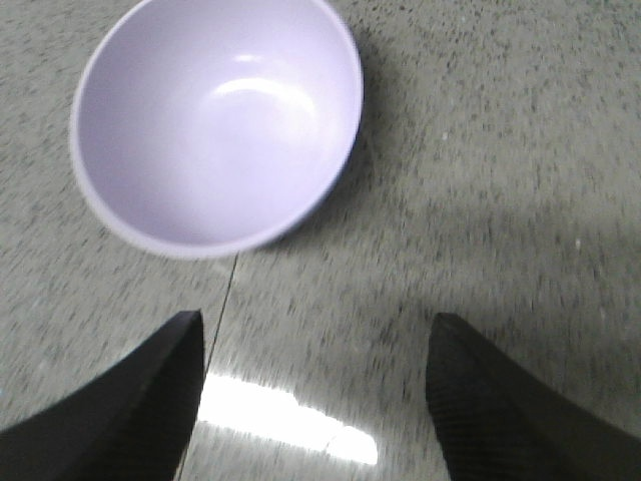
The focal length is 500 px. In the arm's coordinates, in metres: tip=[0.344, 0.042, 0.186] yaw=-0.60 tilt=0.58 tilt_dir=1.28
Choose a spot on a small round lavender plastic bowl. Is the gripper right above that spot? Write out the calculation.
Small round lavender plastic bowl: pixel (216, 110)
Going straight down, the gripper lands at: (366, 332)
Gap right in the picture ≈ -0.081 m
Gap up in the picture ≈ 0.119 m
Picture right, in the arm's axes = (cos(yaw), sin(yaw)) = (cos(-0.60), sin(-0.60)) = (0.825, -0.565)
Picture up, in the arm's axes = (-sin(yaw), cos(yaw)) = (0.565, 0.825)
Move = gap right · picture right + gap up · picture up = -0.081 · (0.825, -0.565) + 0.119 · (0.565, 0.825) = (0.000, 0.144) m
Goal = tip + move = (0.344, 0.042) + (0.000, 0.144) = (0.344, 0.186) m
Length of the move = √(0.000² + 0.144²) = 0.144 m
Lined up (within 0.02 m)? 0.144 ≥ 0.02, so no
